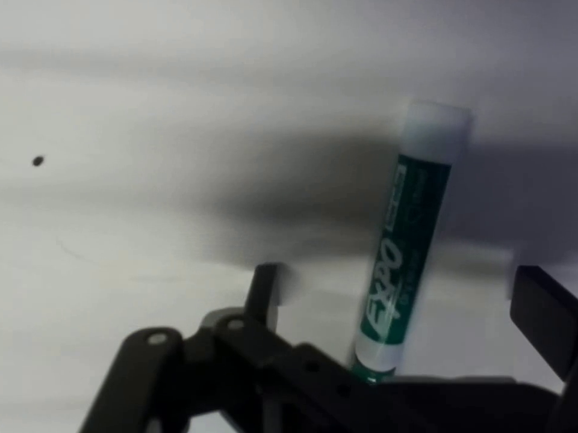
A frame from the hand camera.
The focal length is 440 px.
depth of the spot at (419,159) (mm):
142
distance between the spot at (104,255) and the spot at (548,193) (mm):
161
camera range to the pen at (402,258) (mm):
149
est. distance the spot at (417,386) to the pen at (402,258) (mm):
61
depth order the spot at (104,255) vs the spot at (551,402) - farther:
spot at (104,255)
